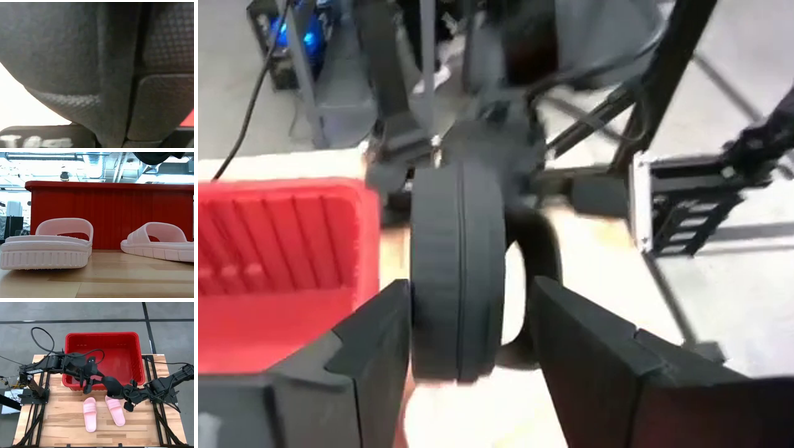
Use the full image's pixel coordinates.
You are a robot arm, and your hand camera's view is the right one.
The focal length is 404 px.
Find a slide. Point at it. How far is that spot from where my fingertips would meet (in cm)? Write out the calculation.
Where the fingertips would meet: at (475, 298), depth ≈ 11.0 cm
Slide: at (458, 280), depth ≈ 10.5 cm
Ahead = object depth − fingertip depth = 10.5 − 11.0 = -0.5 cm
Right of the fingertips ≈ -0.5 cm
Down from the fingertips ≈ -0.5 cm
Straight-line distance = √(ahead² + right² + down²) = √((-0.5)² + (-0.5)² + (-0.5)²) = 0.9 cm
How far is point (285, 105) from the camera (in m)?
2.346
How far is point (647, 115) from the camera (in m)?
0.567
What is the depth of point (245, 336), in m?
0.537
